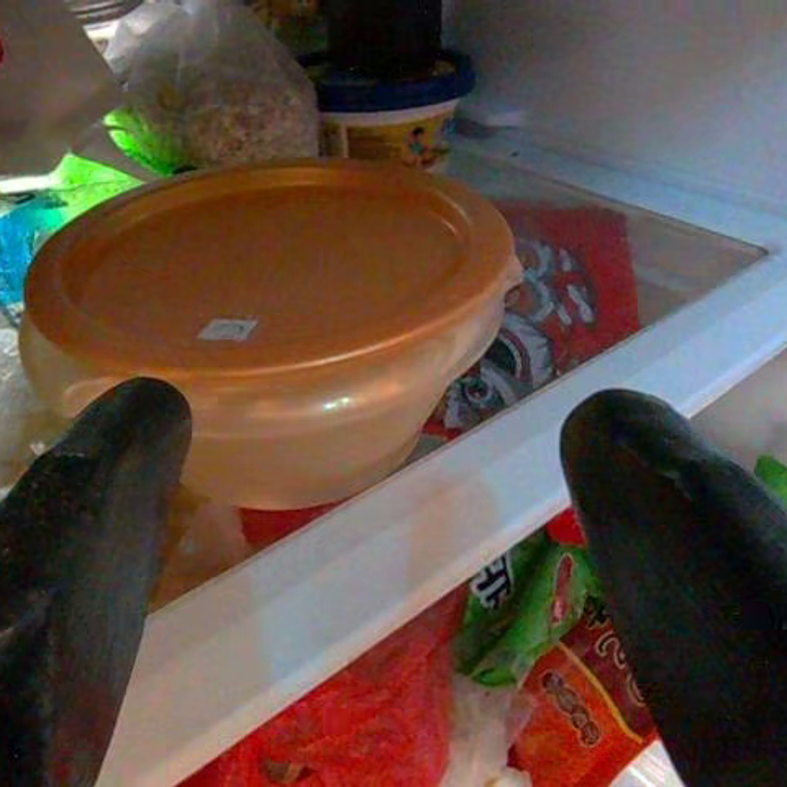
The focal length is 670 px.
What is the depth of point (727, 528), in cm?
6.5
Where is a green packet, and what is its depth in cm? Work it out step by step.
Pixel: (528, 597)
Edges: (457, 668), (578, 548)
Apparent span = √((578 - 457)² + (668 - 548)²) = 170 px
Real span ≈ 7.3 cm
Depth = focal length × real span / apparent span = 670 × 7.3 / 170 = 28.8 cm
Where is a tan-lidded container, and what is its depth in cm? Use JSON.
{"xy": [313, 299], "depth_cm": 17.9}
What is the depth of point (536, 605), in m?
0.277
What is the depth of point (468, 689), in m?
0.275
